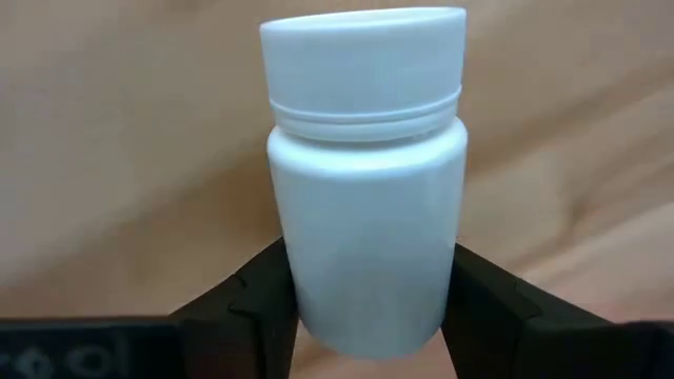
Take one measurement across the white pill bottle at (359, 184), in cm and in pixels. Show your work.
Real span ≈ 3.7 cm
Edge pixels: (275, 190), (463, 178)
Apparent span = sqrt((463 - 275)^2 + (190 - 178)^2) = 188 px
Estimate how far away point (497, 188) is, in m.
0.11
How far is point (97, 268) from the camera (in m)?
0.11
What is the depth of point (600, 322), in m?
0.06
